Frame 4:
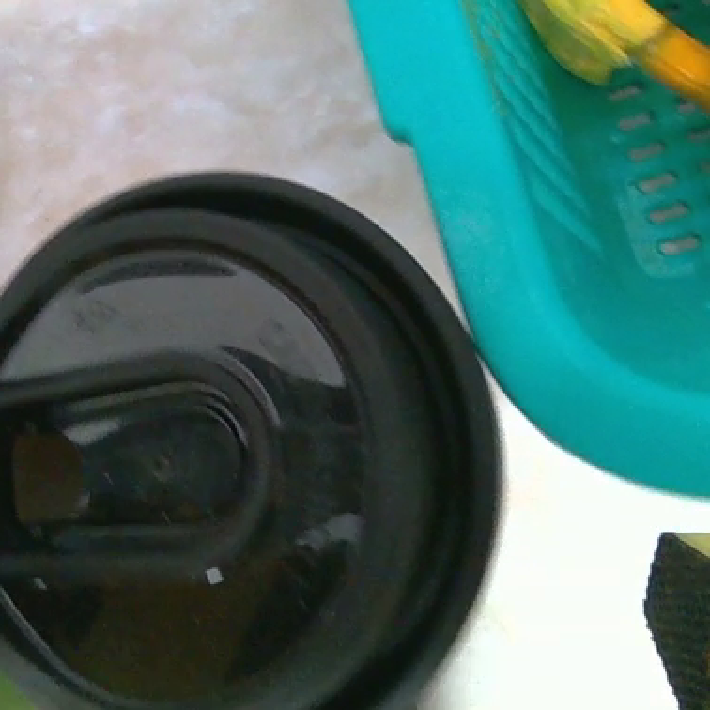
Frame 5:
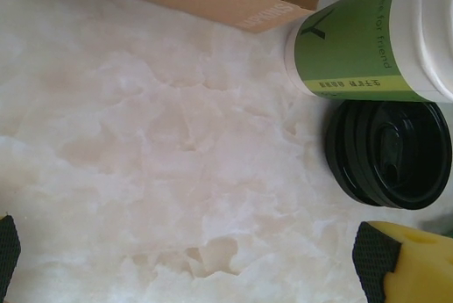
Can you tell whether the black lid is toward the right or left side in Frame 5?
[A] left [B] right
B
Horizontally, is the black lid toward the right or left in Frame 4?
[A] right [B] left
B
